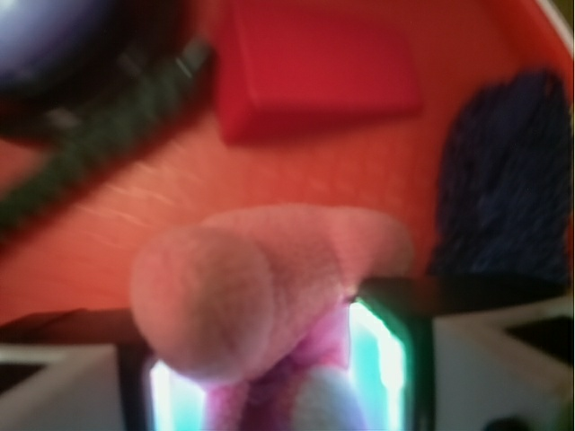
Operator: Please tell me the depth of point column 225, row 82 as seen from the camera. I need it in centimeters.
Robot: 7.8 cm
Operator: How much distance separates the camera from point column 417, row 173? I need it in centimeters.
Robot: 9.4 cm
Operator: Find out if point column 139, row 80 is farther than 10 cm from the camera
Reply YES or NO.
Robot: NO
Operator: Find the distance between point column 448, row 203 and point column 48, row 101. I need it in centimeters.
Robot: 11.7 cm
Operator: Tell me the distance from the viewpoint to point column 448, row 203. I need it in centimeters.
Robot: 8.9 cm
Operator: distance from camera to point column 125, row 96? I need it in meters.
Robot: 0.077 m
